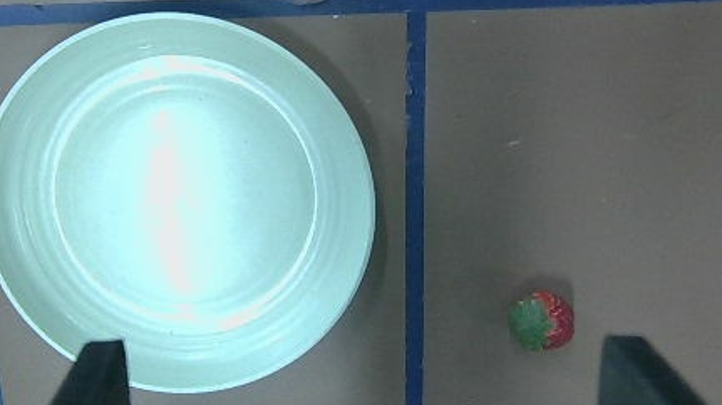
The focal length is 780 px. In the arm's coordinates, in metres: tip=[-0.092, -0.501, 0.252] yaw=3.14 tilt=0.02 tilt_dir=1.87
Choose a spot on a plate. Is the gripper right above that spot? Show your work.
Plate: pixel (176, 193)
Where the gripper would land: (336, 134)
Gap right in the image ≈ -0.084 m
Gap up in the image ≈ -0.032 m
Image right, in the arm's axes = (cos(yaw), sin(yaw)) = (cos(3.14), sin(3.14)) = (-1.000, 0.002)
Image up, in the arm's axes = (-sin(yaw), cos(yaw)) = (-0.002, -1.000)
Move = gap right × image right + gap up × image up = -0.084 × (-1.000, 0.002) + (-0.032) × (-0.002, -1.000) = (0.084, 0.032) m
Goal = tip + move = (-0.092, -0.501) + (0.084, 0.032) = (-0.008, -0.469) m
Distance to move = √(0.084² + 0.032²) = 0.090 m
Lined up (within 0.02 m)? 0.090 ≥ 0.02, so no
